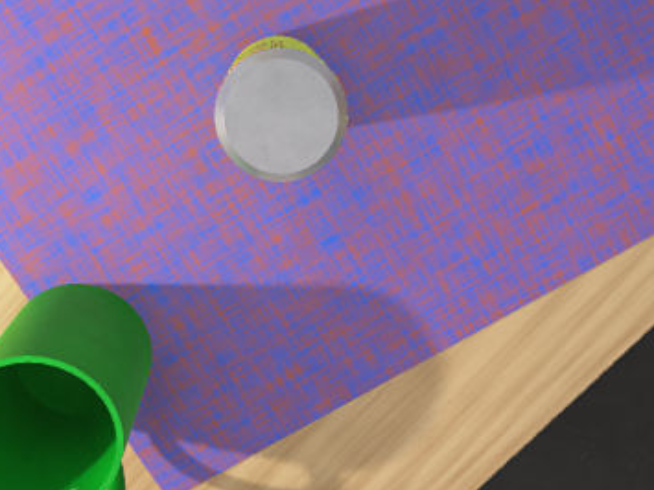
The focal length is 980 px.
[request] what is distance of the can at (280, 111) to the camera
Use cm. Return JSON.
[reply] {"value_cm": 38.8}
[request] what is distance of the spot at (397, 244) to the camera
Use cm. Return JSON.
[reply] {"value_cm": 54.2}
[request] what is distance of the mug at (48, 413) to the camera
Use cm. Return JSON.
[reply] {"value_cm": 54.4}
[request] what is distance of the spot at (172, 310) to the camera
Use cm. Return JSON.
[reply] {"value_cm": 54.4}
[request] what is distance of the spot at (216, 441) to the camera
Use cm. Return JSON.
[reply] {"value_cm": 56.4}
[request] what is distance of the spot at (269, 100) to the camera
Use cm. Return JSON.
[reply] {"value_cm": 38.6}
